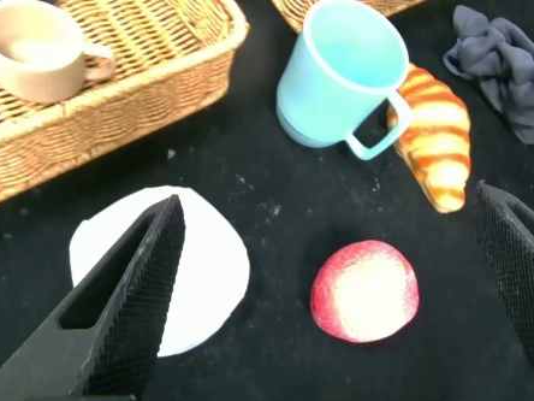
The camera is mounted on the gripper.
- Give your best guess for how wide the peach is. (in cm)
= 7.2
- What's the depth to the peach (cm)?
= 24.1
